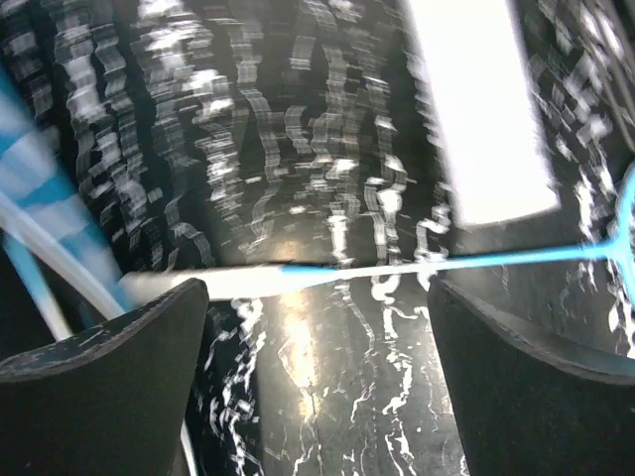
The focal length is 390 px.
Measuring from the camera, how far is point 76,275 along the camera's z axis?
264 mm

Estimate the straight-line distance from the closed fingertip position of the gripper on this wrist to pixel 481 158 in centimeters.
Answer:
16.7

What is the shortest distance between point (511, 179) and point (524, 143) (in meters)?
0.02

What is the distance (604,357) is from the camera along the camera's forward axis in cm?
7.8

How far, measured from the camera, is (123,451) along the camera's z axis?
0.09 m

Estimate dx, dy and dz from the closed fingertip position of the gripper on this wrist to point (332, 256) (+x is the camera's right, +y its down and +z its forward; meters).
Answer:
(0.012, -0.007, 0.191)

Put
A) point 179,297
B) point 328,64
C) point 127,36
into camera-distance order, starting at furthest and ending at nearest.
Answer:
1. point 127,36
2. point 328,64
3. point 179,297

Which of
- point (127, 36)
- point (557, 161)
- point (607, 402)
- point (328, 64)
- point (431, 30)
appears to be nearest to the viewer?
point (607, 402)

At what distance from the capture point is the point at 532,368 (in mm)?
77

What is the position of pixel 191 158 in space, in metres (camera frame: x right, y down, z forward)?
(-0.121, -0.079, 0.363)

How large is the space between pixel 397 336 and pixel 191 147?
25.3cm

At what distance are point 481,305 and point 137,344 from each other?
0.311 ft

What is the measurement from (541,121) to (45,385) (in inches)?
13.19

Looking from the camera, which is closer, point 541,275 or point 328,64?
point 541,275

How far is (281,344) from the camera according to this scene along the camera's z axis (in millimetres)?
358

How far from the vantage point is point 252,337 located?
14.33 inches

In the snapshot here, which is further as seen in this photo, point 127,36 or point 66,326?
point 127,36

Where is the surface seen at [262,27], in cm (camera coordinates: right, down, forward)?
(-5.2, -18.8, 33.7)

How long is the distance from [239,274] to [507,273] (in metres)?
0.23

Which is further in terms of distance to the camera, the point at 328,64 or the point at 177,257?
the point at 177,257

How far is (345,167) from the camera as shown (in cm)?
33.1

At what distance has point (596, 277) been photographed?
29.4 cm

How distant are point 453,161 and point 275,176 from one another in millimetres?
153

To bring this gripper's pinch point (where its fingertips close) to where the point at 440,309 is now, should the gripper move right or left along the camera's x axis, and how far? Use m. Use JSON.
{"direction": "right", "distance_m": 0.043}

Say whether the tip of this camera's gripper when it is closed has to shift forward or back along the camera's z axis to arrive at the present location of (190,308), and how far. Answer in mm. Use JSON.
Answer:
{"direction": "back", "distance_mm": 18}

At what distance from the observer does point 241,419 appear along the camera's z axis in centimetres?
37.4

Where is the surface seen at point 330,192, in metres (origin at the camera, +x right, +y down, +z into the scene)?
(0.008, -0.043, 0.335)
